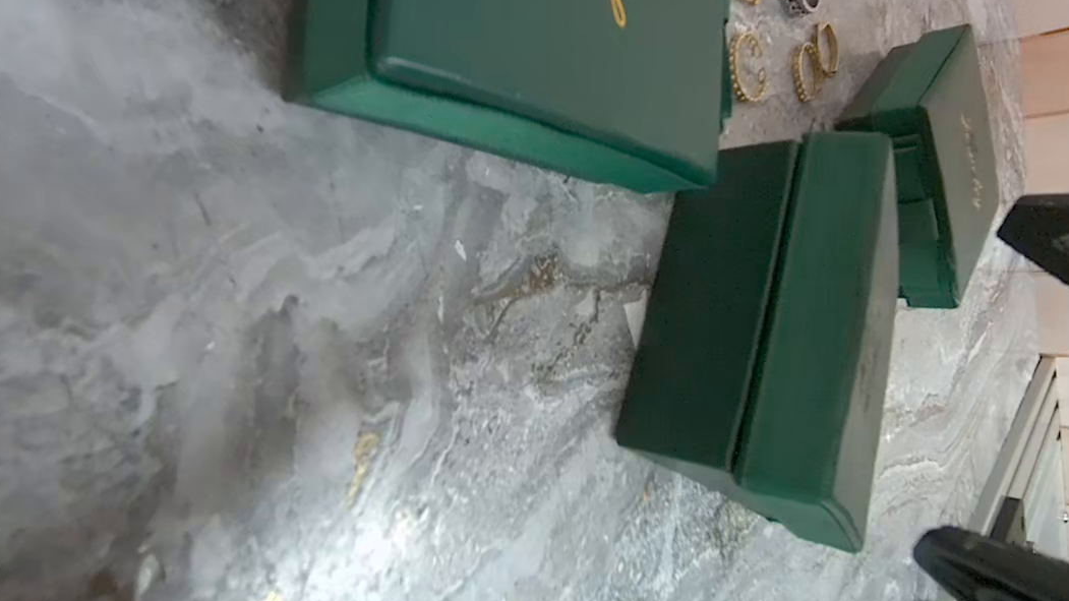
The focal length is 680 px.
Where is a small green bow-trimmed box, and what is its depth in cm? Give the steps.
Location: (752, 407)
Endpoints: (737, 501), (792, 142)
Size in the image = √((792 - 737)² + (501 - 142)²) = 363 px
Actual size ≈ 8.3 cm
Depth = focal length · actual size / size in the image = 680 · 8.3 / 363 = 15.5 cm
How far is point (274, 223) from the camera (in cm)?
11.0
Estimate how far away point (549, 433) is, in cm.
15.5
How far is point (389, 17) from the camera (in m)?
0.086
